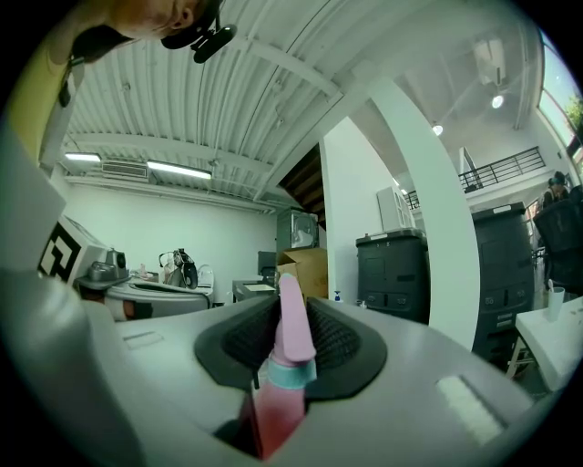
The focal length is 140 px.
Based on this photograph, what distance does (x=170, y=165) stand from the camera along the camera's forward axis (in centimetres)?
166.9

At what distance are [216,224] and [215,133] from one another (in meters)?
2.162

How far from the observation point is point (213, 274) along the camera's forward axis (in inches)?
115.41

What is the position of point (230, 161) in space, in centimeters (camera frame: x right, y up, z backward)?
(-105.0, 116.7, -206.6)

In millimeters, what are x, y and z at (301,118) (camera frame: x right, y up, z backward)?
(100, 1462, -1490)

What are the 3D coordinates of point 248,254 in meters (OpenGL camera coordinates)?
(-1.175, -0.596, -3.472)

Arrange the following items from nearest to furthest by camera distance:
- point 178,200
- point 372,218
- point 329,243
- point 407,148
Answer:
point 407,148, point 329,243, point 372,218, point 178,200

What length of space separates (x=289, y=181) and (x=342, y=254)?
6.479 ft

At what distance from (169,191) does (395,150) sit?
7526mm

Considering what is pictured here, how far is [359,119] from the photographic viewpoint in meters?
3.953

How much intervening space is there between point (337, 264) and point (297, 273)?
37.4 cm

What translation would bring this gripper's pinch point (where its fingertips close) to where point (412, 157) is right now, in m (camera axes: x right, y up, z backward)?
(0.604, 0.424, -0.408)

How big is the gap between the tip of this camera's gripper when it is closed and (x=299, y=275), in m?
1.198

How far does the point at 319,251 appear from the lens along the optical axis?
161.2 cm

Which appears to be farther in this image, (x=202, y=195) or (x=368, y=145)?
(x=202, y=195)

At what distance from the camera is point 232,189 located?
329.9cm

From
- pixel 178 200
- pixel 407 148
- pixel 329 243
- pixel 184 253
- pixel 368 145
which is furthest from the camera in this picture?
pixel 178 200

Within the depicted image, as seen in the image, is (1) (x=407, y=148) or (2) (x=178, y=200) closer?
(1) (x=407, y=148)

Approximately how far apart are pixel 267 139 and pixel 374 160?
2.107 meters

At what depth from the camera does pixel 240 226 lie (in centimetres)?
350.2

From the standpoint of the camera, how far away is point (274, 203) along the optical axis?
11.187ft

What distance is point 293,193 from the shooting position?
9.534 ft

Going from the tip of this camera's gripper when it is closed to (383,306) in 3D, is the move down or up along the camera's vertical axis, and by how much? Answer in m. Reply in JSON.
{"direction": "down", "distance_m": 0.495}

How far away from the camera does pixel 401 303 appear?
2.364 feet

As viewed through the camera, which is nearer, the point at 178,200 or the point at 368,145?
the point at 368,145

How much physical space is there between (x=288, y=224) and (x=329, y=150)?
3.920ft

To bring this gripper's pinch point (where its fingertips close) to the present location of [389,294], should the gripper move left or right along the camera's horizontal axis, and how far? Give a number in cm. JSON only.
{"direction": "right", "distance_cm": 67.8}
